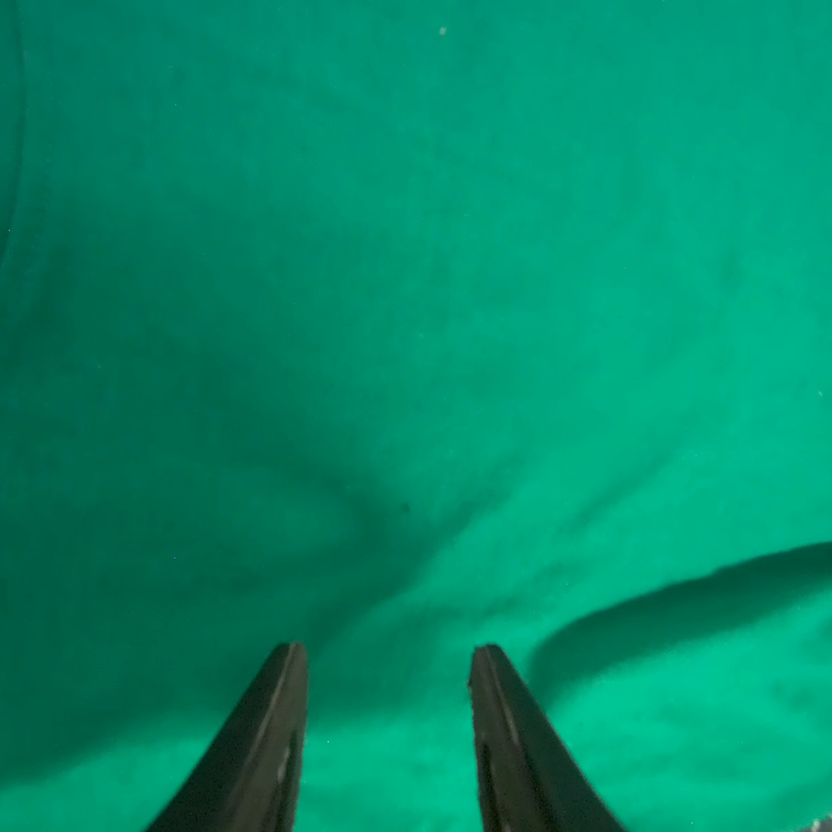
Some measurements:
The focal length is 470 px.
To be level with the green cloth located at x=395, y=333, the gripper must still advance 43 mm.
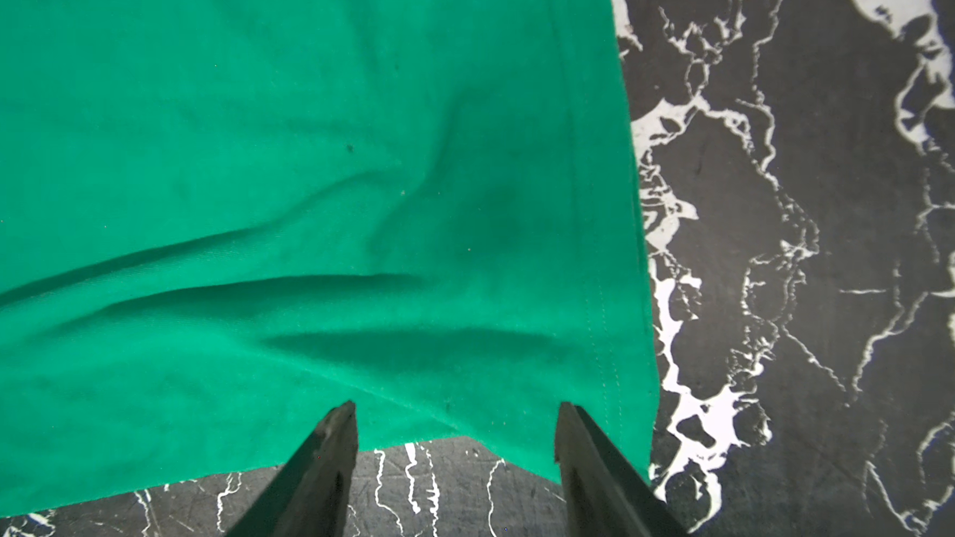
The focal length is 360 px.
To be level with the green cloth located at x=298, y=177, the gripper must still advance 73 mm.
